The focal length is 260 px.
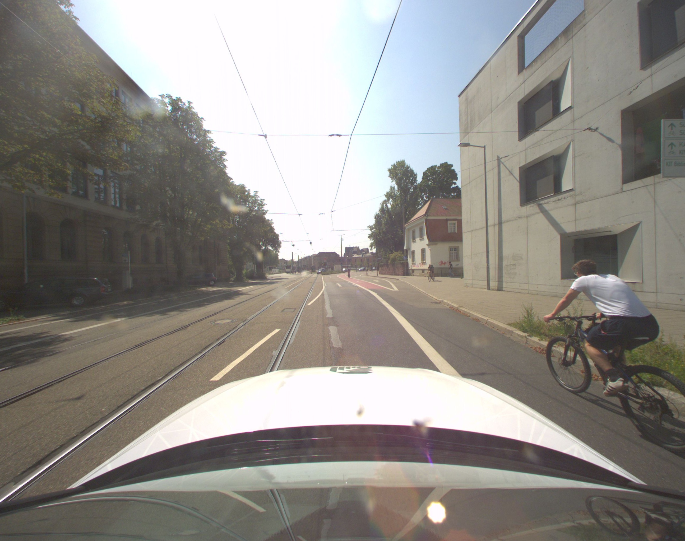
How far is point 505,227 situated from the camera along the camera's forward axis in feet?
46.2

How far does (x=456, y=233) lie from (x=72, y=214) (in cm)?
3713

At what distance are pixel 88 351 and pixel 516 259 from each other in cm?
1632

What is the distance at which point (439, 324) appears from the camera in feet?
23.8

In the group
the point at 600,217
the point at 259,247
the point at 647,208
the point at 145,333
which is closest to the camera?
the point at 145,333

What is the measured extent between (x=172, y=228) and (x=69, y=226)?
684cm

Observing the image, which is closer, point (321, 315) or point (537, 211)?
point (321, 315)

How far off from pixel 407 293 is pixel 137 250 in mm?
26122

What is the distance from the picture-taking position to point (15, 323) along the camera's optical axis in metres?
8.99

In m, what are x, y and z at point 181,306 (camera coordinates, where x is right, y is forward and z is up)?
(-7.26, 11.19, -1.61)

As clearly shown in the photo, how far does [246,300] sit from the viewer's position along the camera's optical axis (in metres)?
12.5

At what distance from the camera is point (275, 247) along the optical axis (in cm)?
5467

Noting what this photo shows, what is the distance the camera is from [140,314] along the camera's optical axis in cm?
949

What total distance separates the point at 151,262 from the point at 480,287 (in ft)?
102

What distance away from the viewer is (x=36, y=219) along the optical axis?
16575 millimetres

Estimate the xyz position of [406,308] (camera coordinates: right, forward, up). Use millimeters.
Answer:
(2363, 10248, -1550)

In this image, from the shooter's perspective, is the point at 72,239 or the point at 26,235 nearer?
the point at 26,235

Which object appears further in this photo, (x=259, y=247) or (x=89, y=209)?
(x=259, y=247)

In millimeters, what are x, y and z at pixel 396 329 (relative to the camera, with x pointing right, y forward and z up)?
(1254, 6581, -1539)

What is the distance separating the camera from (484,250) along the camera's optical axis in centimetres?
1602

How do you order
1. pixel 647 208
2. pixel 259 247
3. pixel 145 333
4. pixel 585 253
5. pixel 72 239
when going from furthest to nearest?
pixel 259 247, pixel 72 239, pixel 585 253, pixel 647 208, pixel 145 333

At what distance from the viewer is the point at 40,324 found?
27.1 ft

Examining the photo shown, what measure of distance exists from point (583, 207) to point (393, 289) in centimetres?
1088
